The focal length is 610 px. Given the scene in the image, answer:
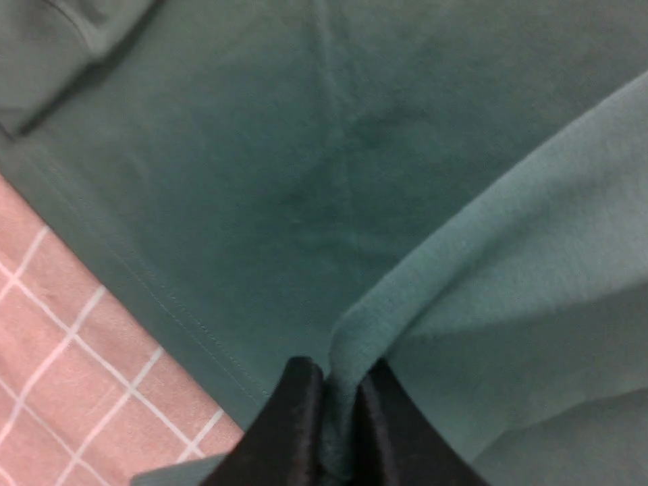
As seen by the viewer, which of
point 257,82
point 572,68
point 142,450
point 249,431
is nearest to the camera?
point 249,431

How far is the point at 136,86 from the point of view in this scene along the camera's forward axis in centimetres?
26.3

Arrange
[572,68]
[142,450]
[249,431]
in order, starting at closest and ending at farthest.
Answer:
1. [249,431]
2. [572,68]
3. [142,450]

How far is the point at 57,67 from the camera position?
0.268 metres

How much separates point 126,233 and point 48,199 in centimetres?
4.1

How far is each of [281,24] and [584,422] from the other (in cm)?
19.3

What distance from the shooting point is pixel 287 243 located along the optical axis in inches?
9.84

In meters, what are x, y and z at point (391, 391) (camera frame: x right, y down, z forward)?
(0.011, 0.024, 0.099)

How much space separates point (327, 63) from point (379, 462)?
17.9 centimetres

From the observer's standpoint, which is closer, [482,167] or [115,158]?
[482,167]

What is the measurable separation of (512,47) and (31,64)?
201 mm

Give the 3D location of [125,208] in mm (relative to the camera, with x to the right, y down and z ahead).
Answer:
(-87, -15, 270)

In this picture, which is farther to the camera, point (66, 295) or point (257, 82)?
point (66, 295)

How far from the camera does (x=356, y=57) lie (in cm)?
22.7

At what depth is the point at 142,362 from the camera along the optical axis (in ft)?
0.925

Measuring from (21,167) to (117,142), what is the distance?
5.0 centimetres

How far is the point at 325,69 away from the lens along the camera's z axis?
0.763 feet

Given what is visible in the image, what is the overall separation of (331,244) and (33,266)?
0.151 meters

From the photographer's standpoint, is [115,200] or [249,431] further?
[115,200]

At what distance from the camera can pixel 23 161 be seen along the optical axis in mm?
278

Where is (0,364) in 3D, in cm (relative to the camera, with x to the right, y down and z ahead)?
(-16.0, 6.0, 30.1)

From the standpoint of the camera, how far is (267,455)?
0.263 feet

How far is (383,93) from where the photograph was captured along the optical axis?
0.748ft
